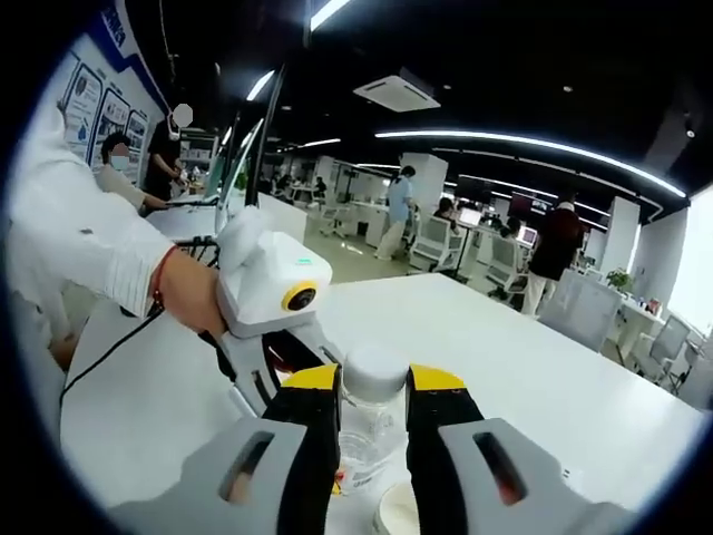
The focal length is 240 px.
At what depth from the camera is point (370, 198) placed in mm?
5310

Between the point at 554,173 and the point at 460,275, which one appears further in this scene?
the point at 554,173

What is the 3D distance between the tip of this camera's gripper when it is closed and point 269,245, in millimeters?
96

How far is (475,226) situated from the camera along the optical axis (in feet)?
10.413

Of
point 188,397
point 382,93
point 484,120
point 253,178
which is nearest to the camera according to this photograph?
point 188,397

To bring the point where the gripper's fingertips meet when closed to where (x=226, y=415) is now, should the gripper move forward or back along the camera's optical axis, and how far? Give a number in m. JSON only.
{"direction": "forward", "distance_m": 0.074}

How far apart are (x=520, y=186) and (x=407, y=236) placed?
328.4cm

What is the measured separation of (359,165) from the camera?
5412mm

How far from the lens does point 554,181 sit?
3852mm

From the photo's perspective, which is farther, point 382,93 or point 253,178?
point 382,93

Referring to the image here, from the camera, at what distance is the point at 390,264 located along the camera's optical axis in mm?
3636

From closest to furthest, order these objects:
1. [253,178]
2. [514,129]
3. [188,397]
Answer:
[188,397]
[253,178]
[514,129]

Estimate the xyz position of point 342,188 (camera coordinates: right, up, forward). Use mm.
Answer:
(-601, 1661, 5308)

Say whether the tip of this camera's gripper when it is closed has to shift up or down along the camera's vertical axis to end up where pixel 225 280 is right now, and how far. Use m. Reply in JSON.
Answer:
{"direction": "up", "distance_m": 0.042}

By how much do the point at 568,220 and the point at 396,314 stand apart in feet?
6.792

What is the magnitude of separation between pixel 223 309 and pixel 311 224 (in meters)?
4.704

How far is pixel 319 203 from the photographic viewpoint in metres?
4.957

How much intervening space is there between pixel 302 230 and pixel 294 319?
6.314 feet

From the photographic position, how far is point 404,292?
0.720 meters

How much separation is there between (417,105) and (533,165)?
333.6cm

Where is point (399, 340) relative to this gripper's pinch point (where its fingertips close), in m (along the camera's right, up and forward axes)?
(0.052, -0.109, 0.331)

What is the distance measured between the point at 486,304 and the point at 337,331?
21.86 inches

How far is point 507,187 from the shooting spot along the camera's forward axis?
4.699 metres

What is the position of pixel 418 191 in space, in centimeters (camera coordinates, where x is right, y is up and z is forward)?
(115.5, 159.2, 520.0)

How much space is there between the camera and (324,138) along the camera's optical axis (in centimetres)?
493.7

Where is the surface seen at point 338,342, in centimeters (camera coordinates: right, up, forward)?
(-5.6, -15.3, 41.5)

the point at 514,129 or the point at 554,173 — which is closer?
the point at 514,129
